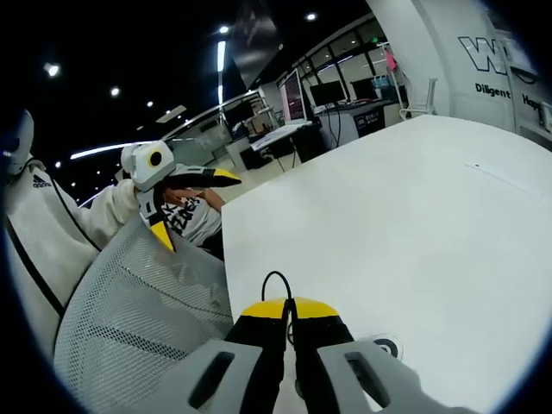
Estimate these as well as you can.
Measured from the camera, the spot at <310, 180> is 482 mm away.
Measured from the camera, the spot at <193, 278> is 251 mm away.
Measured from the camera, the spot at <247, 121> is 3605 mm away.
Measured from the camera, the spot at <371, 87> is 2082 mm away.
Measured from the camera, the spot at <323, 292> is 204 mm away.
